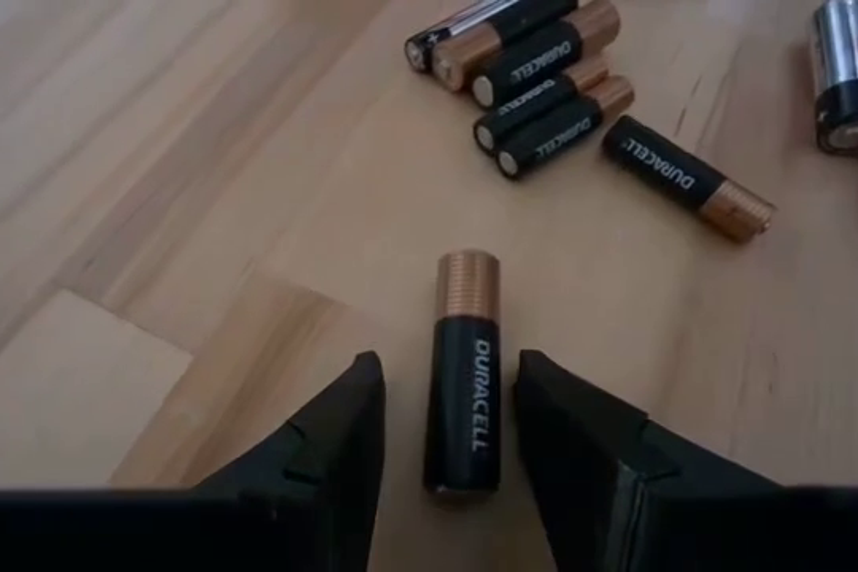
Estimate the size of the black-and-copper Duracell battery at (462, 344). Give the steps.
Physical span ≈ 5.1 cm
Edges: (462, 251), (462, 499)
Span in the image = 499 − 251 = 248 px
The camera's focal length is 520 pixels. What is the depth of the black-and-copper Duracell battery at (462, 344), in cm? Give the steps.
Distance = focal length × physical span / span in the image = 520 × 5.1 / 248 = 10.7 cm
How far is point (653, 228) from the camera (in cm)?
12.8
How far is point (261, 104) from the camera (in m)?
0.152
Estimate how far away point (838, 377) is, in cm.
10.9
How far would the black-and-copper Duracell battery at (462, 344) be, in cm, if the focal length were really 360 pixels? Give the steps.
Distance = focal length × physical span / span in the image = 360 × 5.1 / 248 = 7.4 cm
